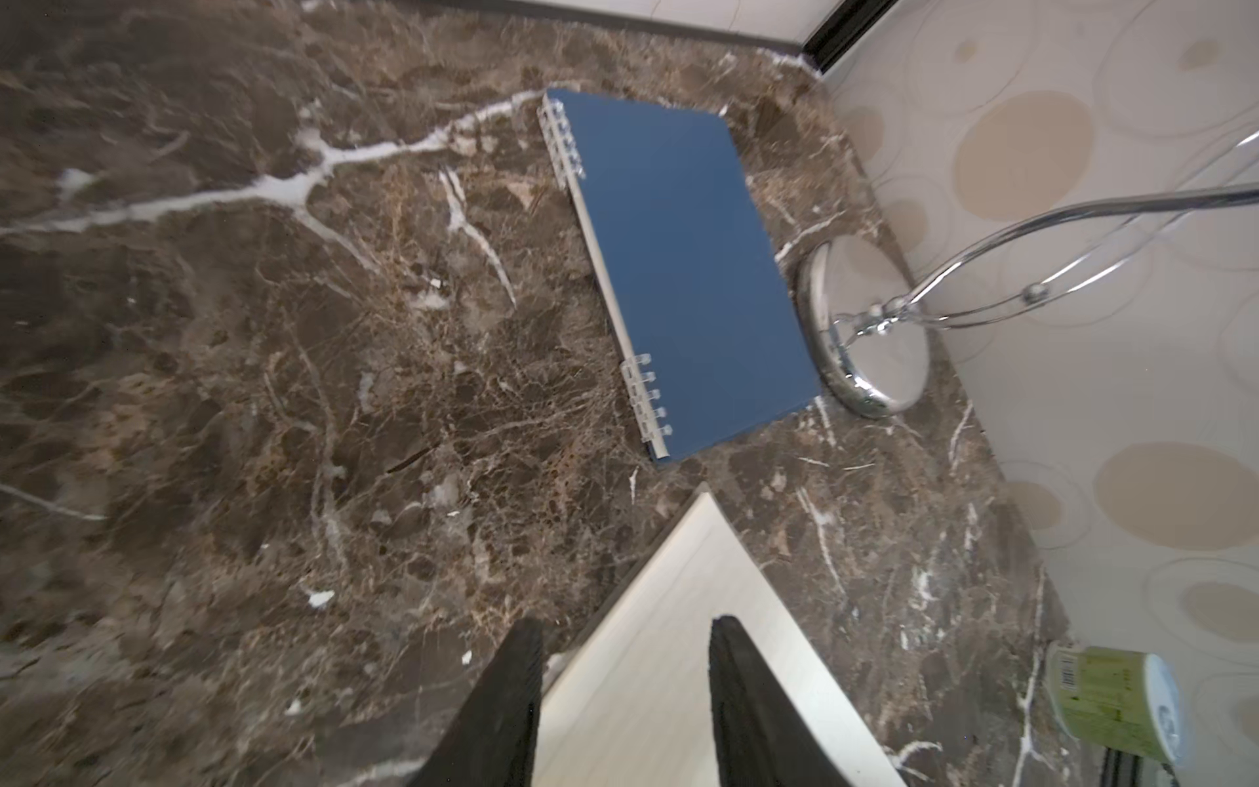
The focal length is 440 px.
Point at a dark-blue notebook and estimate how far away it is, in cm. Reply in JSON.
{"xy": [719, 372], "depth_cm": 26.8}
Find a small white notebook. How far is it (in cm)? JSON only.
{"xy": [627, 719], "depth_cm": 19.8}
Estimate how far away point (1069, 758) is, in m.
0.382
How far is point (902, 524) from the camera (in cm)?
34.0
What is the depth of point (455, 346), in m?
0.200
